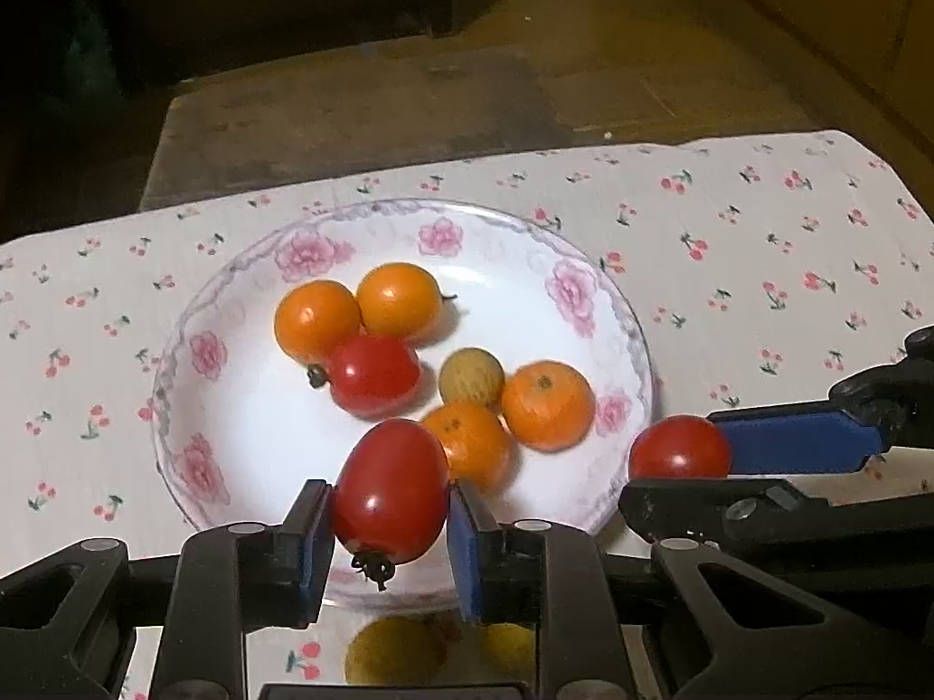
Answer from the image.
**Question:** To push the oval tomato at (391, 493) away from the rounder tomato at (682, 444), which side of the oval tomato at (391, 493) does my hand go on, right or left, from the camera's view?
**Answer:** Right.

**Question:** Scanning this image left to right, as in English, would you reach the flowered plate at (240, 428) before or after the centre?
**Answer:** Before.

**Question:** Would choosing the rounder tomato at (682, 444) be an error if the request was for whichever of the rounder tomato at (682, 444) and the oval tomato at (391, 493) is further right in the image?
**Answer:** No.

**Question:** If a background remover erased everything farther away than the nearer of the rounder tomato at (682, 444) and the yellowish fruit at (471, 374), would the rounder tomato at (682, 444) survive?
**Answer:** Yes.

